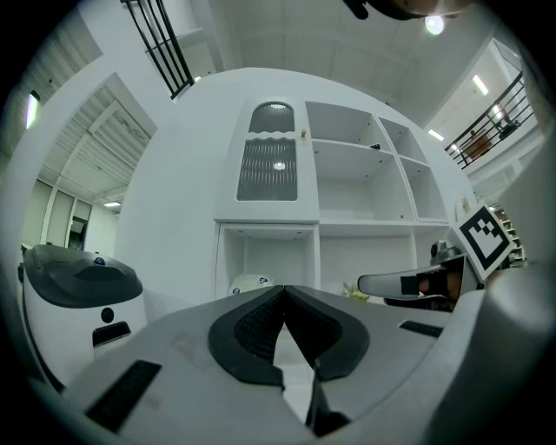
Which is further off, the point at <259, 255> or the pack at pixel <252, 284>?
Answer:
I'd go with the point at <259, 255>.
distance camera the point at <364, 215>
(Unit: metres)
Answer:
It's 0.611 m away.
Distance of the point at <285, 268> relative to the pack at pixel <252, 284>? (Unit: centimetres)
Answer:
approx 22.6 cm
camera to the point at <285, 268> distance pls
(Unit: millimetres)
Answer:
It's about 540 mm away.
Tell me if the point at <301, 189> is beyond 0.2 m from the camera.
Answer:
Yes
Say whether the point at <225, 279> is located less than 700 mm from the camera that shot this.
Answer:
Yes
